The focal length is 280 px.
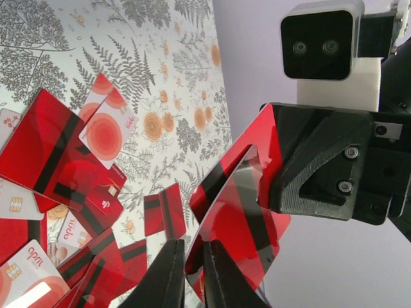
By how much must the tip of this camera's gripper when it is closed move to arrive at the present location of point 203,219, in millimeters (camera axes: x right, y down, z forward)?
(3, -11, 2)

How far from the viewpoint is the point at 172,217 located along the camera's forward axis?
0.421m

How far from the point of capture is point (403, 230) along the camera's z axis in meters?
0.257

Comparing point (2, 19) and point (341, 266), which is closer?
point (2, 19)

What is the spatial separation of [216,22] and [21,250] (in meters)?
0.620

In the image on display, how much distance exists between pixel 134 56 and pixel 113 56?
0.040 m

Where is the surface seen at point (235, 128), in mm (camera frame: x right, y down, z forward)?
(74, -63, 713)

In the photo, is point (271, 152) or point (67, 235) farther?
point (67, 235)

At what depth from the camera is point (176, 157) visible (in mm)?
444

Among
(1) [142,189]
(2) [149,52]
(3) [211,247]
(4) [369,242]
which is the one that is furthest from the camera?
(4) [369,242]

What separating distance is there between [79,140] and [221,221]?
22.0 centimetres

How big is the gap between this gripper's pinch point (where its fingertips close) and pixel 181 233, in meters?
0.359

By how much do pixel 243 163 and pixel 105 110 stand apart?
0.244 m

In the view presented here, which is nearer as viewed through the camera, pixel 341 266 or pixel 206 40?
pixel 206 40

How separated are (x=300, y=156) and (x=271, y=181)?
0.92 inches

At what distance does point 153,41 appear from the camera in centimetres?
40.3

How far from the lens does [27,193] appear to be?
0.741ft

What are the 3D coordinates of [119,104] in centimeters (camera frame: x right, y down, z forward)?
(-10.5, -6.0, 33.0)

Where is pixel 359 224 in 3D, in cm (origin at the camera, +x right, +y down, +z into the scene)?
(35.5, 16.2, 65.9)

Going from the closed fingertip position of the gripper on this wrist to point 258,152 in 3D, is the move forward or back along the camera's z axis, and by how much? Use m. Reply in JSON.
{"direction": "forward", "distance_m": 0.020}

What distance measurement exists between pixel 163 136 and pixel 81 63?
0.523ft

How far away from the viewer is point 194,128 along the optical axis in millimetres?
499

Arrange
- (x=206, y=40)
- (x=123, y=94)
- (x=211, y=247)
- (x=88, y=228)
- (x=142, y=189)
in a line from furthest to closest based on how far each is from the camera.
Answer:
(x=206, y=40) > (x=142, y=189) > (x=123, y=94) > (x=88, y=228) > (x=211, y=247)

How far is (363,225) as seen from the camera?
65.7 centimetres

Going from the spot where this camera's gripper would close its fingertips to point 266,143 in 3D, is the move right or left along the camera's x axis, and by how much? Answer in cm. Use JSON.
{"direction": "right", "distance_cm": 2.9}

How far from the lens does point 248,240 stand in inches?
5.02

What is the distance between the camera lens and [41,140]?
239 mm
